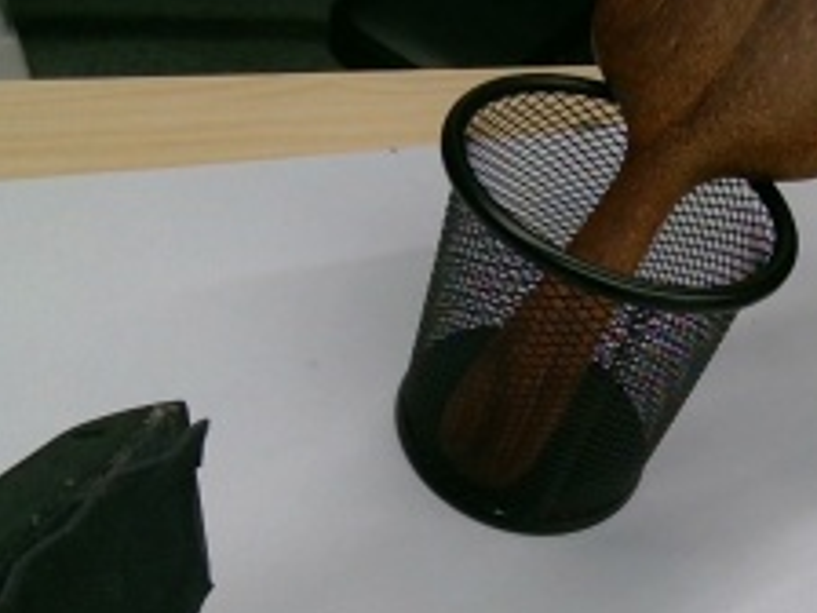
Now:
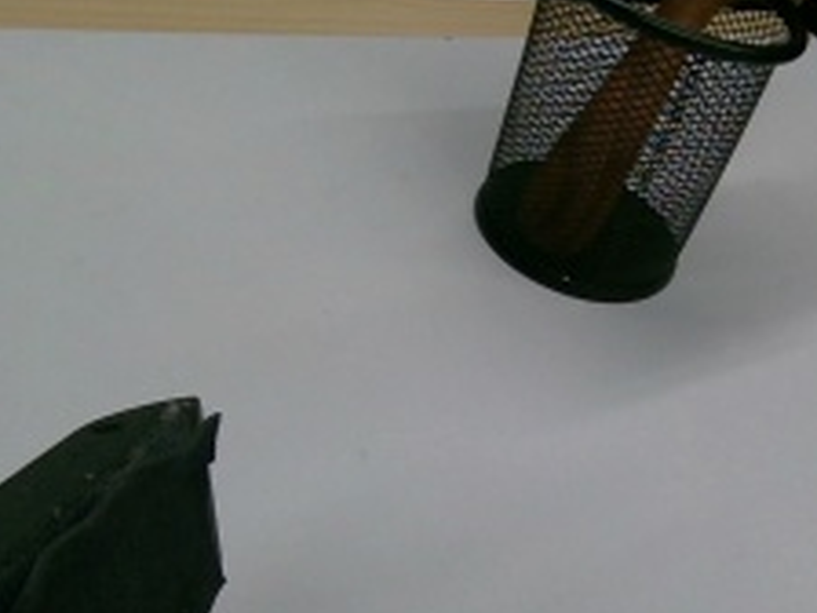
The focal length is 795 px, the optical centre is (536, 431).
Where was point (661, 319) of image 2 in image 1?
[619, 547]
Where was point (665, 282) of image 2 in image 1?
[626, 494]
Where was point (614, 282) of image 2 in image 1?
[560, 509]
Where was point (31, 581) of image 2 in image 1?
on the gripper
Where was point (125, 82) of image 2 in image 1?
out of view
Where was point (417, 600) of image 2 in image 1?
out of view
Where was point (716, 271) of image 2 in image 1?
[692, 462]
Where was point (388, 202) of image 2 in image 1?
[287, 408]
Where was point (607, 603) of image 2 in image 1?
out of view
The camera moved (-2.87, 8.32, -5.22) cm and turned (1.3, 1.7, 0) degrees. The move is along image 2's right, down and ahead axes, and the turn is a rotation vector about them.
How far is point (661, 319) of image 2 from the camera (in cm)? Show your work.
Same point in image 1: (619, 547)
Lens distortion: small
With the camera's turn undone = (619, 547) rotated by (-1.3, -1.7, 0) degrees = (595, 565)
Shift in y = 565 - 319 = 246 px
Pixels from centre = 565 - 431 = 134 px
Depth = (focal length × move down - pixels from centre × move ahead) / shift = (795 × 8.32 - 134 × (-5.22)) / 246 = (6614.4 - (-699.48)) / 246 = 7313.88 / 246 = 29.7 cm
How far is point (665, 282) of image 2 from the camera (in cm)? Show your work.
Same point in image 1: (626, 494)
Lens distortion: small
With the camera's turn undone = (626, 494) rotated by (-1.3, -1.7, 0) degrees = (602, 512)
Shift in y = 512 - 282 = 230 px
Pixels from centre = 512 - 431 = 81 px
Depth = (focal length × move down - pixels from centre × move ahead) / shift = (795 × 8.32 - 81 × (-5.22)) / 230 = (6614.4 - (-422.82)) / 230 = 7037.22 / 230 = 30.6 cm
